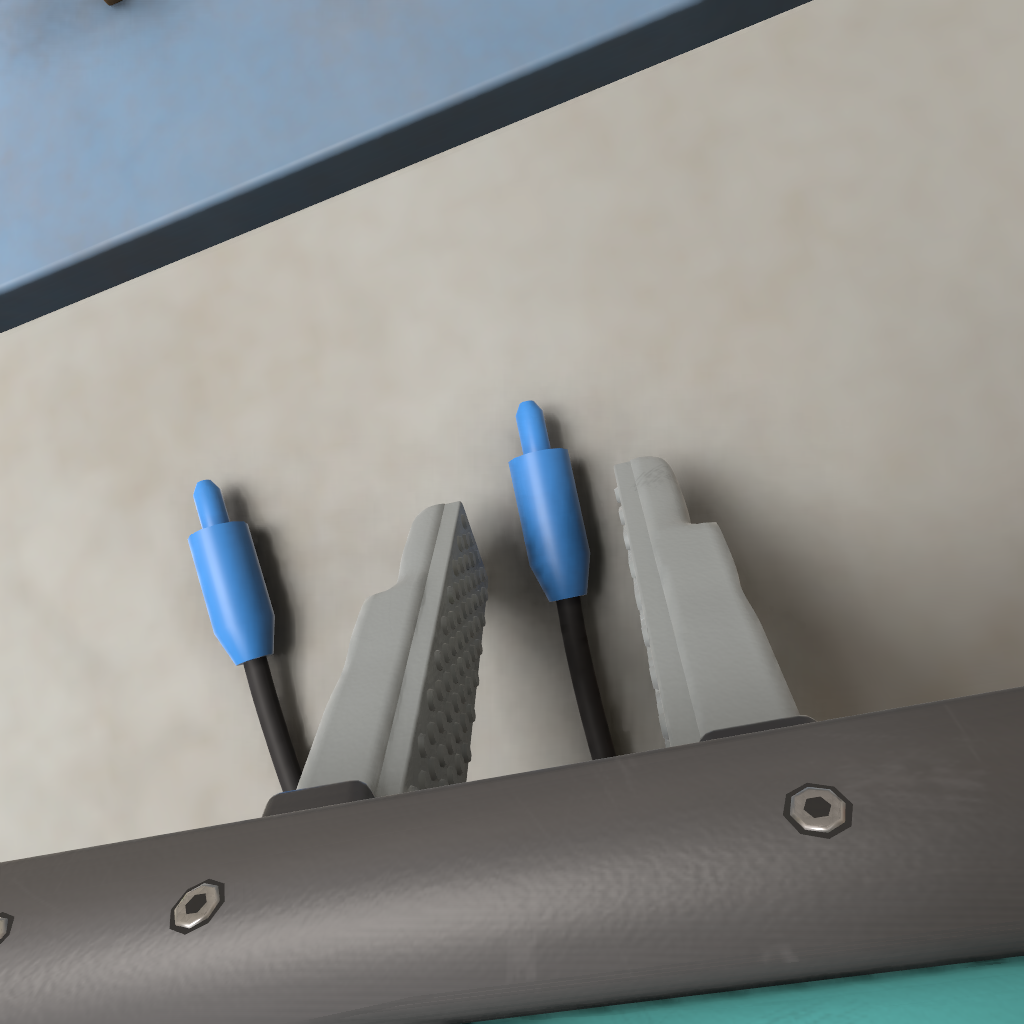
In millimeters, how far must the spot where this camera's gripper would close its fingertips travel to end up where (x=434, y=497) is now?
30

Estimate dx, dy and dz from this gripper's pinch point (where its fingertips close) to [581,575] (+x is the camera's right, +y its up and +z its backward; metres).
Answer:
(0.007, -0.010, 0.002)

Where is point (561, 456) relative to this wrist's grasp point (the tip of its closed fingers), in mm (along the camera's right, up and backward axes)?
(3, 14, -1)

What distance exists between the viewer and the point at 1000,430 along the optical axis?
0.149 metres

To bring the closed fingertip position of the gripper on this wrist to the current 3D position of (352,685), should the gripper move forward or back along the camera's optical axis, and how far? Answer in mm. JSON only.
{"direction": "back", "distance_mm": 47}

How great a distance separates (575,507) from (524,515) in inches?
0.41

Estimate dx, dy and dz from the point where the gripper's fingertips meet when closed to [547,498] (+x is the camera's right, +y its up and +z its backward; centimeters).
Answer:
(0.0, 0.5, 0.2)

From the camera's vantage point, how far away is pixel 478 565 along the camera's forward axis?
15.2cm

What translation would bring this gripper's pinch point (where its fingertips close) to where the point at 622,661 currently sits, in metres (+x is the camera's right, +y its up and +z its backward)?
(0.016, -0.029, -0.005)

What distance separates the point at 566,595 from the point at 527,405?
40 millimetres

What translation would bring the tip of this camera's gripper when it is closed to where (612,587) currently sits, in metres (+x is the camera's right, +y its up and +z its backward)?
(0.014, -0.014, -0.007)

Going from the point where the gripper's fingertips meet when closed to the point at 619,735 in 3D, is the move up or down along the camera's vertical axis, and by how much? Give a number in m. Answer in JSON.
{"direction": "down", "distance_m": 0.044}

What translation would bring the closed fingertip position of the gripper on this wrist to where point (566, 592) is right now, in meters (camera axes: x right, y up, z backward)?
(0.004, -0.014, 0.002)

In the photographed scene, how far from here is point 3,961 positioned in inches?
2.49

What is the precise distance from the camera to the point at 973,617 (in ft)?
0.481

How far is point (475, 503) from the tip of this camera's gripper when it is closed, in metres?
0.021

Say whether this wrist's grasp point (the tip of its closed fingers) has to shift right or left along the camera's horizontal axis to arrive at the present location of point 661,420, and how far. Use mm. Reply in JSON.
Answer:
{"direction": "right", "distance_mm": 25}

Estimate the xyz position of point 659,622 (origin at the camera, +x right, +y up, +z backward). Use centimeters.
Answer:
(2.0, -1.5, -10.0)

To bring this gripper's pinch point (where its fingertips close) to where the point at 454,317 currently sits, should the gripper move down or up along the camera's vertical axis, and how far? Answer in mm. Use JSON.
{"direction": "up", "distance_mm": 47}

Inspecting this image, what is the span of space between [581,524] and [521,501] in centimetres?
1.3
